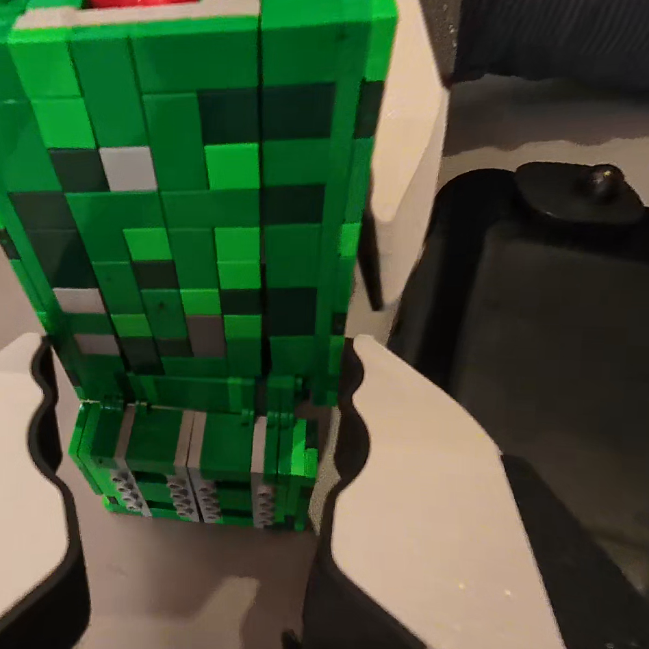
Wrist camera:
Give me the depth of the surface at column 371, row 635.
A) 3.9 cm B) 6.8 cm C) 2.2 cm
B)

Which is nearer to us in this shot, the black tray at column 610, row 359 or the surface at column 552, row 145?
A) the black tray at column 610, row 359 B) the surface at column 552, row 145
A)

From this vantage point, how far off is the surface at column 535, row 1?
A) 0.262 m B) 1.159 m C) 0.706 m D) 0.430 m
A)

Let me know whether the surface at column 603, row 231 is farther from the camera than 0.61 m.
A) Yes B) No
B)

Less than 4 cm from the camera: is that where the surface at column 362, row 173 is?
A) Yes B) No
B)

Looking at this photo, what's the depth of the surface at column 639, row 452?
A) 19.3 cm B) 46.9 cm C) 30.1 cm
A)

